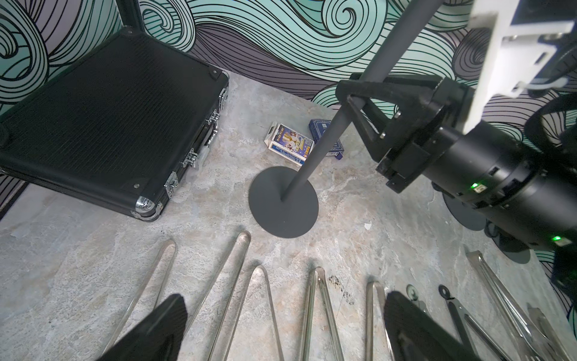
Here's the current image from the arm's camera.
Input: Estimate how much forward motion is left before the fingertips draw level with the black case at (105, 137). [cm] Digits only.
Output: 22.8
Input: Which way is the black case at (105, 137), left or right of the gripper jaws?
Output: left
